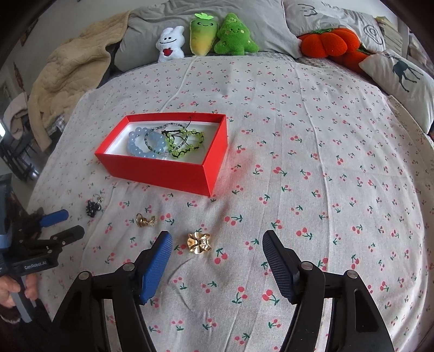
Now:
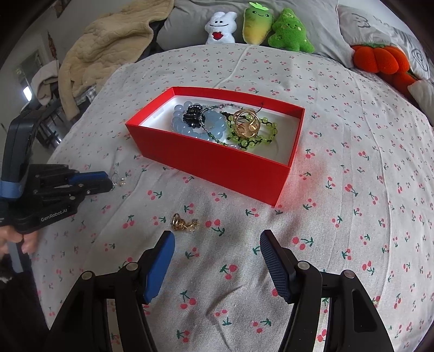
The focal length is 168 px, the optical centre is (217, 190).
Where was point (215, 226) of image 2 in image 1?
[167, 218]
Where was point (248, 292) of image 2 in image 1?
[197, 262]
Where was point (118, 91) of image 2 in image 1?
[85, 119]
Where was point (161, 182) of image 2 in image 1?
[127, 194]
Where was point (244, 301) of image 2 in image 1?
[194, 269]
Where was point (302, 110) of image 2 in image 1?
[223, 116]
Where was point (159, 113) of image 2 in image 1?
[118, 139]
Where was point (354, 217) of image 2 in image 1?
[283, 193]
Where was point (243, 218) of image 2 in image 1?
[186, 209]
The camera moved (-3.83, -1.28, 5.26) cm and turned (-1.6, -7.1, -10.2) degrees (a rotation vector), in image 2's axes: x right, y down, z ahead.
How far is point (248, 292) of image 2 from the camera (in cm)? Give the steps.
In image 1: (197, 262)
Lens distortion: too large to triangulate
Depth by eye ≈ 11.1 cm
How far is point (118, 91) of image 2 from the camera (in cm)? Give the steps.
In image 1: (85, 119)
Lens distortion: too large to triangulate
Depth by eye ≈ 42.8 cm
